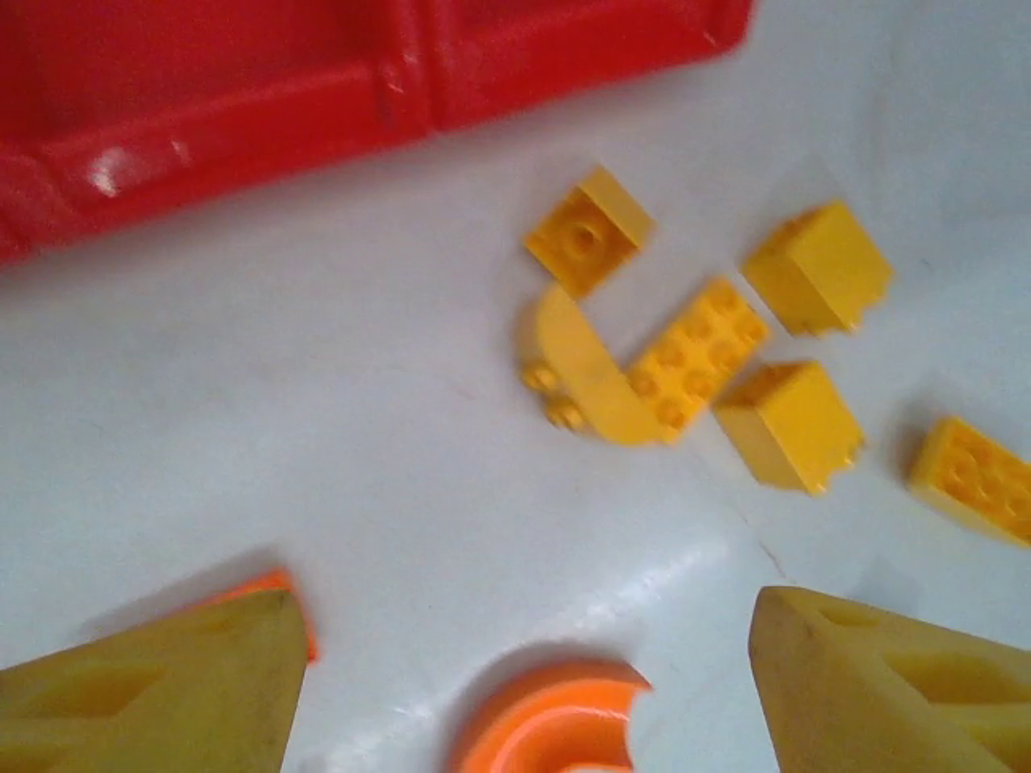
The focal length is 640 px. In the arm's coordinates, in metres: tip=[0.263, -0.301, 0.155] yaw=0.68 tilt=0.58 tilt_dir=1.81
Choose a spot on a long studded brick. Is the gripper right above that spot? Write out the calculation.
Long studded brick: at (695, 358)
Where the gripper would land: (423, 512)
Gap right in the picture: about 0.101 m
Gap up in the picture: about 0.056 m
Picture right, in the arm's axes = (cos(yaw), sin(yaw)) = (cos(0.68), sin(0.68)) = (0.778, 0.629)
Picture up, in the arm's axes = (-sin(yaw), cos(yaw)) = (-0.629, 0.778)
Move = gap right * picture right + gap up * picture up = 0.101 * (0.778, 0.629) + 0.056 * (-0.629, 0.778) = (0.043, 0.107) m
Goal = tip + move = (0.263, -0.301) + (0.043, 0.107) = (0.306, -0.194) m
Length of the move = sqrt(0.043^2 + 0.107^2) = 0.115 m
Lined up (within 0.02 m)? 0.115 >= 0.02, so no
